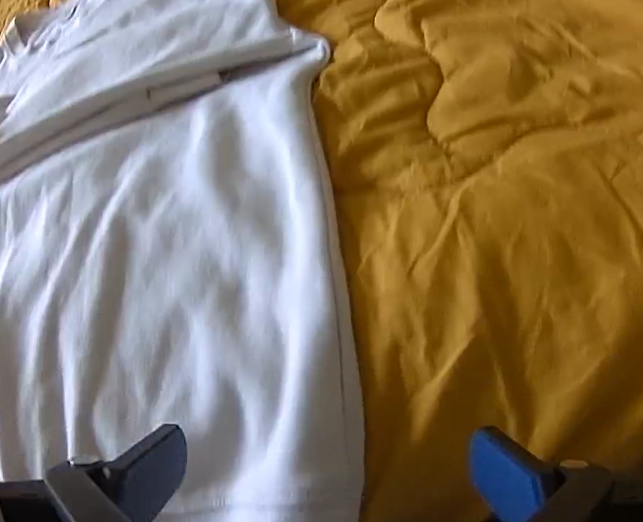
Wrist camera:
the point at 270,189 minus the point at 376,295 depth	1.5 inches
distance from camera to the hem seen at 258,513	7.4 inches
the point at 467,81 depth from viewpoint	10.9 inches
farther from lens, the point at 572,162 or the point at 409,157	The point at 409,157
the point at 518,479 observed depth	3.8 inches
the point at 57,440 distance from lens	9.2 inches
